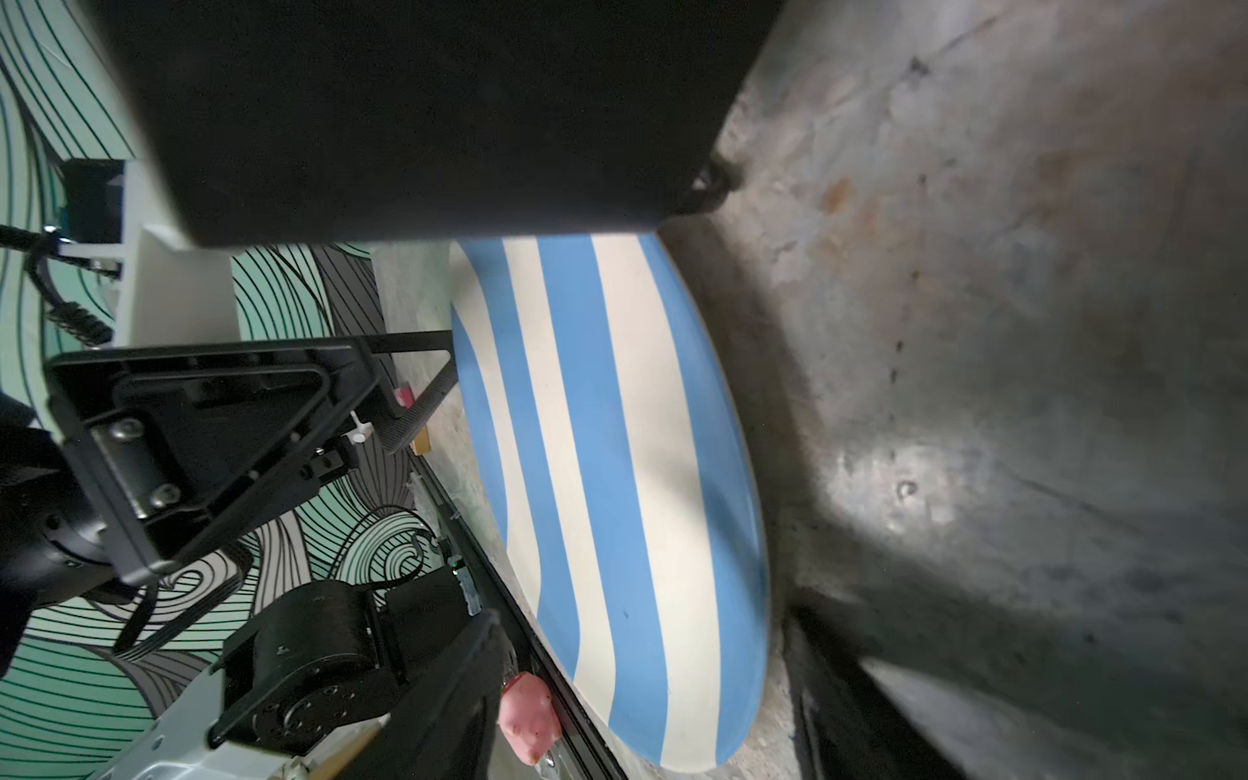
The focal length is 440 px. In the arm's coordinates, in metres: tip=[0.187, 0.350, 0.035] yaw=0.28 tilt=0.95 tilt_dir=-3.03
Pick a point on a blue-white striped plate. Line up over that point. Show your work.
Blue-white striped plate: pixel (608, 445)
Spot straight below the gripper: (707, 588)
Offset right in the image: about -0.040 m
Offset up in the image: about 0.021 m
Image right, in the arm's axes = (cos(yaw), sin(yaw)) = (cos(0.28), sin(0.28)) = (0.961, 0.276)
Image up, in the arm's axes = (-sin(yaw), cos(yaw)) = (-0.276, 0.961)
Move = offset right * image right + offset up * image up = -0.040 * (0.961, 0.276) + 0.021 * (-0.276, 0.961) = (-0.044, 0.009) m
Target = tip + move = (0.187, 0.350) + (-0.044, 0.009) = (0.143, 0.359) m
Length of the move = sqrt((-0.044)^2 + 0.009^2) = 0.045 m
Lined up before the move (within 0.02 m)? 0.045 >= 0.02, so no
